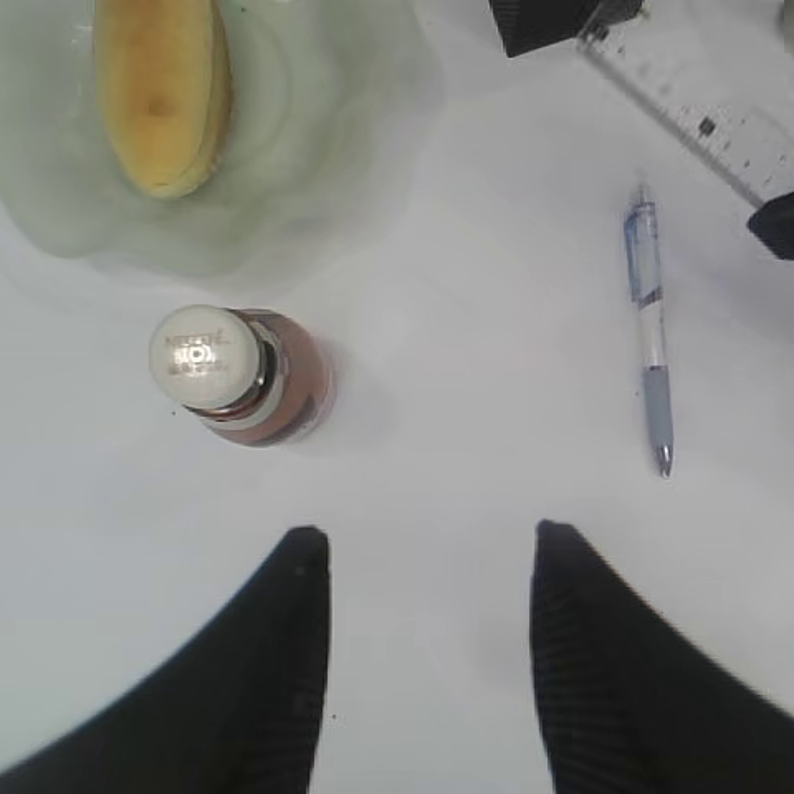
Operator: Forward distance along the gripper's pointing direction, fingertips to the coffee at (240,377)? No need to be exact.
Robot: 0.14 meters.
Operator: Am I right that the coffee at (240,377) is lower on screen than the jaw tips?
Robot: No.
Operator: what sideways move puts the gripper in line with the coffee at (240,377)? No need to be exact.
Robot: Left by 0.06 meters.
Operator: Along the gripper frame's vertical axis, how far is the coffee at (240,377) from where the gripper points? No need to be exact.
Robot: Down by 0.02 meters.
